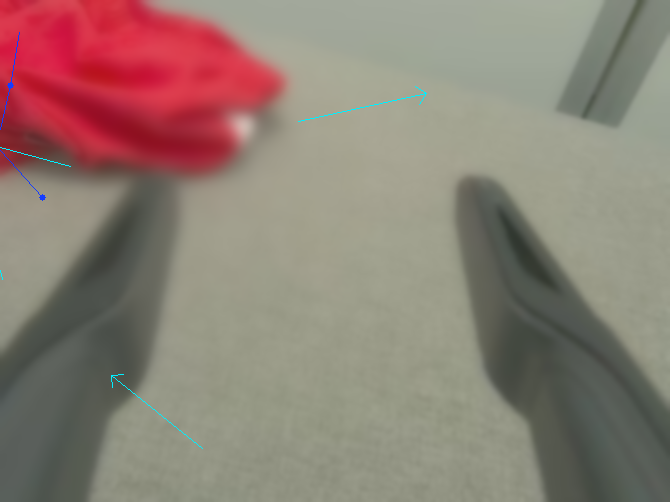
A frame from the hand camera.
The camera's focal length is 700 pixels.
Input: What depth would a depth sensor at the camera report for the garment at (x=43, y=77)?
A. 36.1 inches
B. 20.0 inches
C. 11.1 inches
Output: C.
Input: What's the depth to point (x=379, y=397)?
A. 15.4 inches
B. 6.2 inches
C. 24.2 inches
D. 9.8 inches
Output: D.
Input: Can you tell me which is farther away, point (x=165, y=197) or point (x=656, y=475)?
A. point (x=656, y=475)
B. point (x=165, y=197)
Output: B.
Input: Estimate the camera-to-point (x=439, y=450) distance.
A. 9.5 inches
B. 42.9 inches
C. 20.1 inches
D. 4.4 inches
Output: A.
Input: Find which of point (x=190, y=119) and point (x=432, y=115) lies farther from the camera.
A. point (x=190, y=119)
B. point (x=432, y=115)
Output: B.
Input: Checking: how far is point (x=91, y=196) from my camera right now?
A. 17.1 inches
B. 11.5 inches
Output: B.
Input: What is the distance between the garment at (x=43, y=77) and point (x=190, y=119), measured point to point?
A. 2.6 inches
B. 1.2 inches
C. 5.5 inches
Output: A.
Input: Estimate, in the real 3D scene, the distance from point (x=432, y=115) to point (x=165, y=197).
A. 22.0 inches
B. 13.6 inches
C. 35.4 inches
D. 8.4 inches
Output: B.
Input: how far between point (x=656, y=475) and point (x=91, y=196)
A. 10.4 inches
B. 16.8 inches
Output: A.
